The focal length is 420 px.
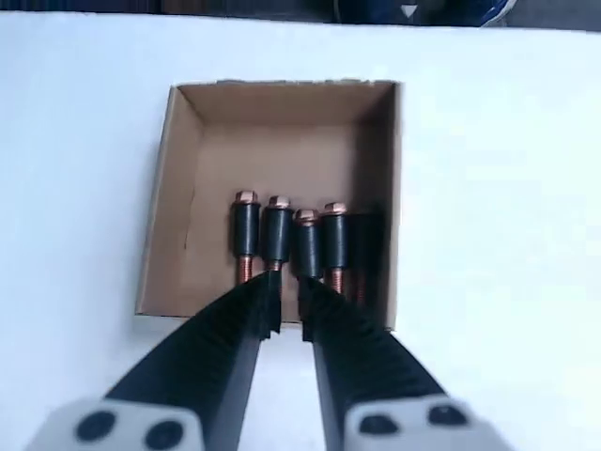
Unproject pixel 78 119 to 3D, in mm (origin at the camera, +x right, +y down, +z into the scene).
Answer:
(-193, -89, 357)

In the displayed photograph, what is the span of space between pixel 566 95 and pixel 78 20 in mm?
416

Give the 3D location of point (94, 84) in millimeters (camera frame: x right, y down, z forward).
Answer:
(-184, -122, 365)

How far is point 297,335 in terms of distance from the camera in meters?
0.286

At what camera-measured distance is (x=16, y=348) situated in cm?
30.7

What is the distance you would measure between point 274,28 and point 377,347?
320mm

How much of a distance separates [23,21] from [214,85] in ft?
0.847

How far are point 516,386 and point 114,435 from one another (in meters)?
0.257

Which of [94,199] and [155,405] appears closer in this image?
[155,405]

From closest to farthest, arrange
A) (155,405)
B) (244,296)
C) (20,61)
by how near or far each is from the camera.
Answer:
1. (155,405)
2. (244,296)
3. (20,61)

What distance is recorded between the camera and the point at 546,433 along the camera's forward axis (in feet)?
0.828

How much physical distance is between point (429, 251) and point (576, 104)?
149 mm

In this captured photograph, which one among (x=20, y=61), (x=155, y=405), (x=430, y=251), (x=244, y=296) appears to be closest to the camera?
(x=155, y=405)

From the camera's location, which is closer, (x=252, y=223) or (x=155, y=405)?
(x=155, y=405)

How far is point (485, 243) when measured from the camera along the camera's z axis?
28.6 cm

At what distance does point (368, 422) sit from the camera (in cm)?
7.6

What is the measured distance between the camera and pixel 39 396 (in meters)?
0.296

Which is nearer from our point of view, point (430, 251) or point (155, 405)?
point (155, 405)

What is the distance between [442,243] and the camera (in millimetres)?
290

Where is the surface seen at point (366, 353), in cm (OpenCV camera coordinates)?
(1.4, 3.0, 9.9)

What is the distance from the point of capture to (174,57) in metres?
0.361

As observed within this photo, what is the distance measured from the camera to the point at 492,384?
0.864ft

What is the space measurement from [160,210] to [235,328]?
18.5cm
